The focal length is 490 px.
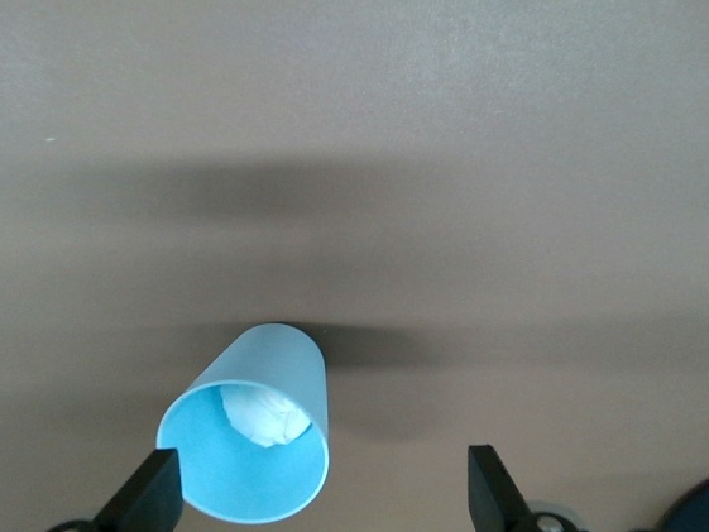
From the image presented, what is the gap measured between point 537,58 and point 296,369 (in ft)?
0.619

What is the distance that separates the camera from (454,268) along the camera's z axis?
26.7 centimetres

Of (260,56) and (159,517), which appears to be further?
(260,56)

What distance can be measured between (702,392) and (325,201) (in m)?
0.246

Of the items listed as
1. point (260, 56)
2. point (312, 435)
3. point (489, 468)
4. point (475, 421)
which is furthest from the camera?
point (475, 421)

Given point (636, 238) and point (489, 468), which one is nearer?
point (489, 468)

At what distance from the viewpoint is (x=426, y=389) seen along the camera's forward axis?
291 millimetres

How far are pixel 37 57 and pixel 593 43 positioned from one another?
0.888ft

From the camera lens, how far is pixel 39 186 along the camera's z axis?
265 mm

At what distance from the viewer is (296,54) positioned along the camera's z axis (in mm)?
238

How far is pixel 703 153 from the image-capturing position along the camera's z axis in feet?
0.792

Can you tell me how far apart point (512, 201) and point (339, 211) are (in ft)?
0.297

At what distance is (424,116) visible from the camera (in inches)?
9.59

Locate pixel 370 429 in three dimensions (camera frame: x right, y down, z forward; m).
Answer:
(0.010, 0.102, 0.303)

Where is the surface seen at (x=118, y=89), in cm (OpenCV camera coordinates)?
(-11.9, -8.9, 24.7)

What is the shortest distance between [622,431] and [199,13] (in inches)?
13.02

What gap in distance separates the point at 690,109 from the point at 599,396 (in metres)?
0.163

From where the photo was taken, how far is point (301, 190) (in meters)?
0.258

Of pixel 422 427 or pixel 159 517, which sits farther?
pixel 422 427

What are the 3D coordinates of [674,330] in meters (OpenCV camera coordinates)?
(0.180, 0.036, 0.271)

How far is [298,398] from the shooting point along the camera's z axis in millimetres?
215

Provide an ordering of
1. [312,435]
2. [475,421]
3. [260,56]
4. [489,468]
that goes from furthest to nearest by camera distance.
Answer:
[475,421] > [312,435] > [260,56] > [489,468]

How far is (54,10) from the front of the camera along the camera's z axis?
23.7cm
